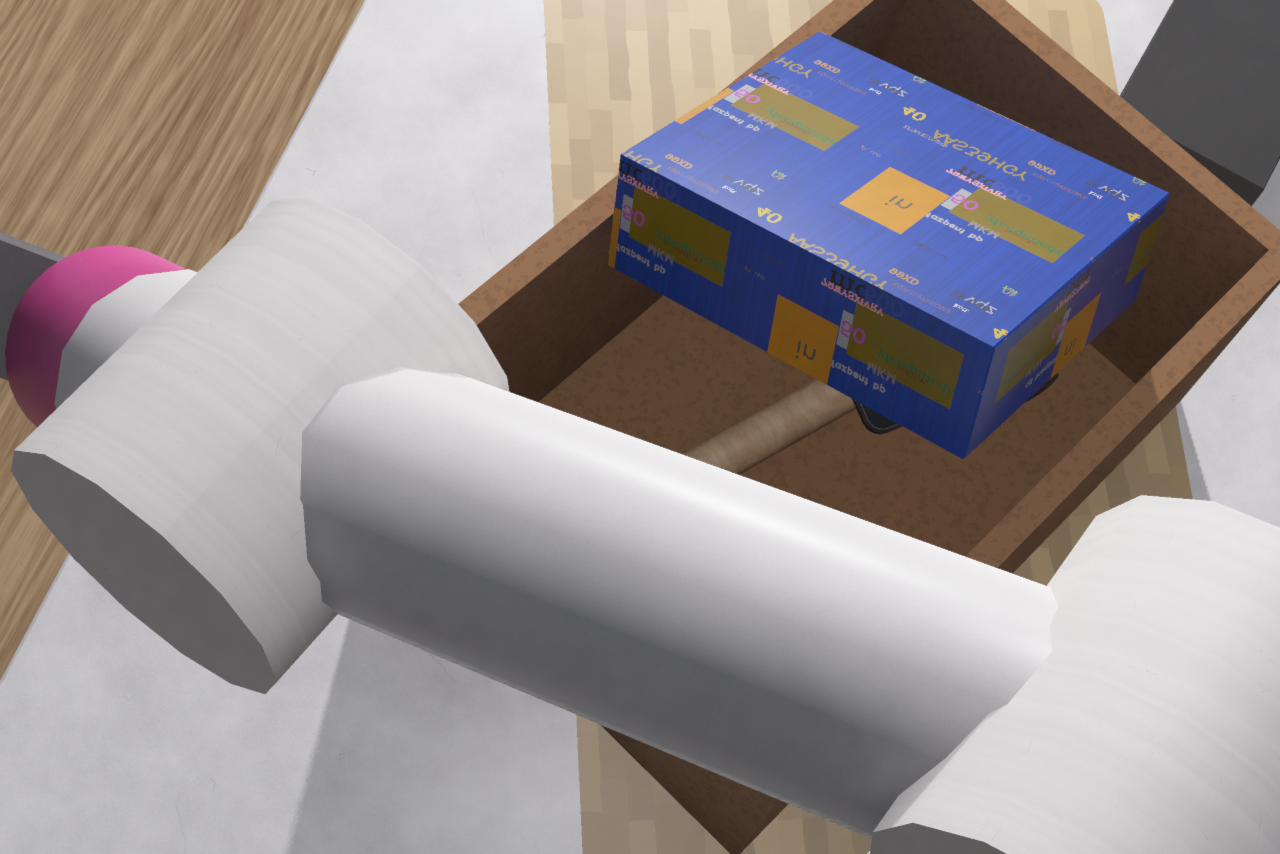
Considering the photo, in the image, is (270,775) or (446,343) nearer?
(446,343)

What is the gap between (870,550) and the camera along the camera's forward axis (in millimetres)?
486

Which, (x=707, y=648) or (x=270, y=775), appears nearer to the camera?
(x=707, y=648)

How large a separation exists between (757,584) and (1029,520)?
496 mm

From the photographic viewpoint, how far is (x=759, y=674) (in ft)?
1.558

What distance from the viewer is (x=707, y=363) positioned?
115.5cm

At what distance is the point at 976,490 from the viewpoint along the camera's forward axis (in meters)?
1.144

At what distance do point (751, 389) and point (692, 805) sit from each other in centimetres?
24.2

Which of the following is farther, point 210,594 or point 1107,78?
point 1107,78

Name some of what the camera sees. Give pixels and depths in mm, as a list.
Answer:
- box (885,236): 920 mm

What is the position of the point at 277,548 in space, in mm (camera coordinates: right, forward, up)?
(-90, 518, -30)

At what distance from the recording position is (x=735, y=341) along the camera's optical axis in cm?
116.4

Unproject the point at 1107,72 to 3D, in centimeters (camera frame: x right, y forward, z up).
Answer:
(28.9, 128.3, 21.9)

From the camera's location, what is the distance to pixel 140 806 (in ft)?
3.321

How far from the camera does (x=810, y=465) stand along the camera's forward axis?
3.730 feet

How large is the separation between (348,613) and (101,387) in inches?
3.37

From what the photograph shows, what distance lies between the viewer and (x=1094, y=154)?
3.560 ft

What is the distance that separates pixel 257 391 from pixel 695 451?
1.958 feet
